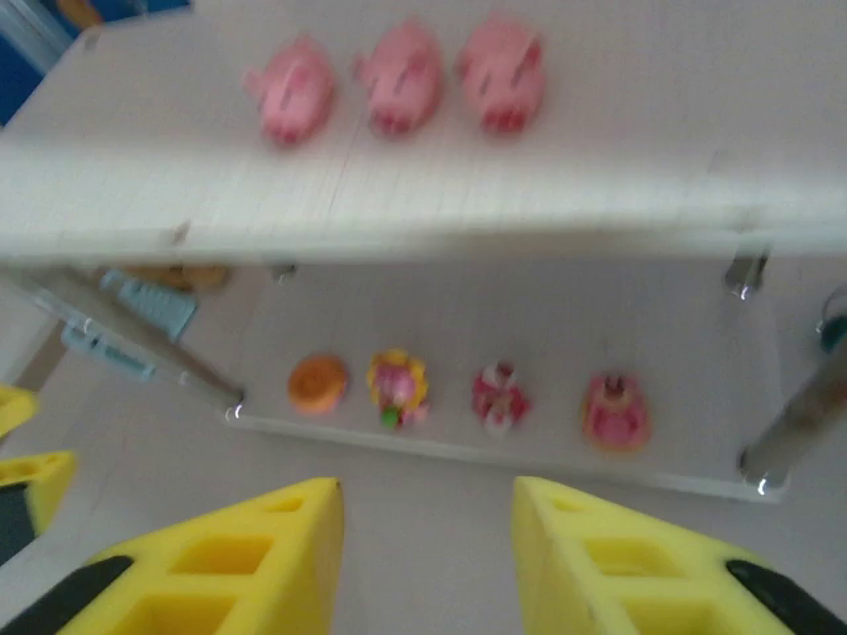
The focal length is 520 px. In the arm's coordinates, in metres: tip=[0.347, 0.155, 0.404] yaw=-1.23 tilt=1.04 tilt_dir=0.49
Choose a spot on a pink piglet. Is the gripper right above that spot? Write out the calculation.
Pink piglet: pixel (401, 76)
Where the gripper would land: (472, 540)
Offset right in the image ≈ -0.015 m
Offset up in the image ≈ 0.163 m
Image right, in the arm's axes = (cos(yaw), sin(yaw)) = (cos(-1.23), sin(-1.23)) = (0.334, -0.942)
Image up, in the arm's axes = (-sin(yaw), cos(yaw)) = (0.942, 0.334)
Move = offset right × image right + offset up × image up = -0.015 × (0.334, -0.942) + 0.163 × (0.942, 0.334) = (0.149, 0.069) m
New position = tip + move = (0.347, 0.155) + (0.149, 0.069) = (0.496, 0.224) m
Distance to move = √(0.149² + 0.069²) = 0.164 m
Lined up (within 0.02 m)? 0.164 ≥ 0.02, so no
